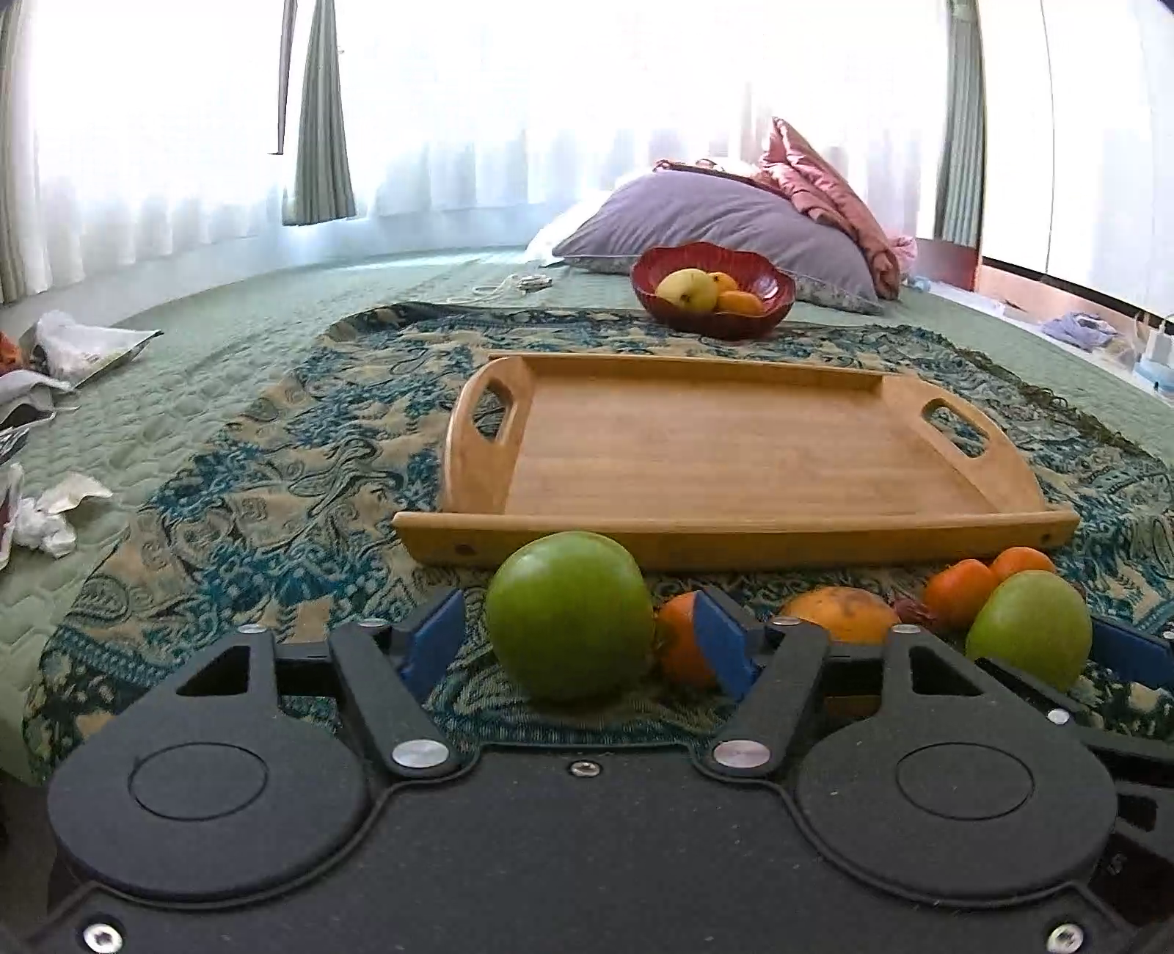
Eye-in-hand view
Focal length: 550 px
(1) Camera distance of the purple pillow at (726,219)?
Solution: 99.0 cm
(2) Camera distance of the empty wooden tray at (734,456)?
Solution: 32.3 cm
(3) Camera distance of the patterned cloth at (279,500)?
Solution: 27.6 cm
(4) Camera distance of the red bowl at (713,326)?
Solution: 60.9 cm
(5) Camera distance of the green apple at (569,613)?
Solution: 15.6 cm
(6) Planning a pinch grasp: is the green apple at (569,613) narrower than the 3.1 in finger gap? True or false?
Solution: true
